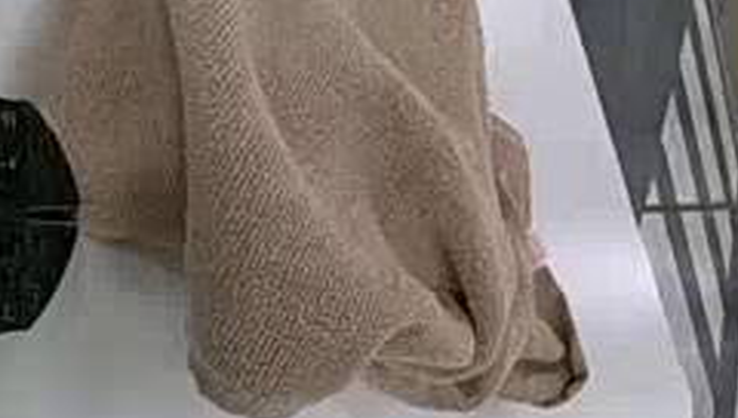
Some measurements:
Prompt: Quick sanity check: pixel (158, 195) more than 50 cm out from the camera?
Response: No

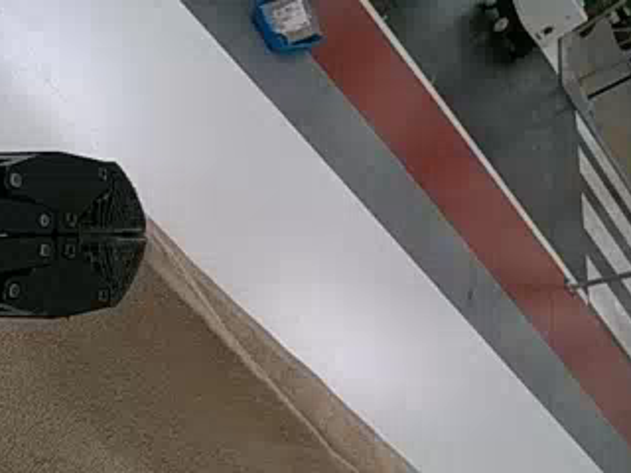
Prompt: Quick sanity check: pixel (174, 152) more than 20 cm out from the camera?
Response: Yes

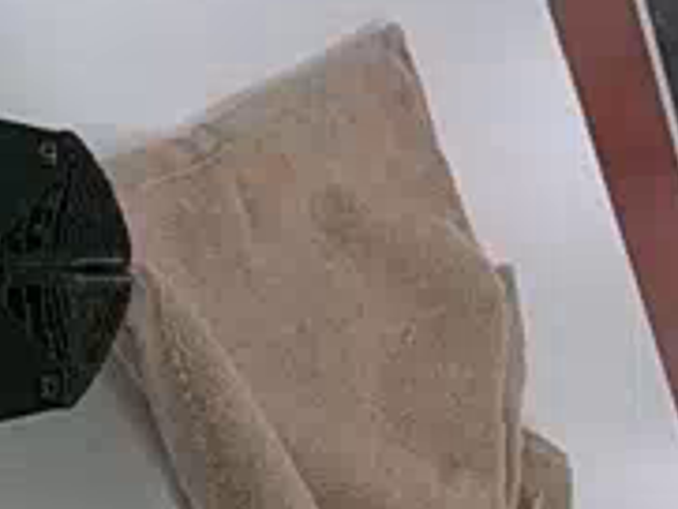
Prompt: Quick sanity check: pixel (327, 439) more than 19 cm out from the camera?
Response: Yes

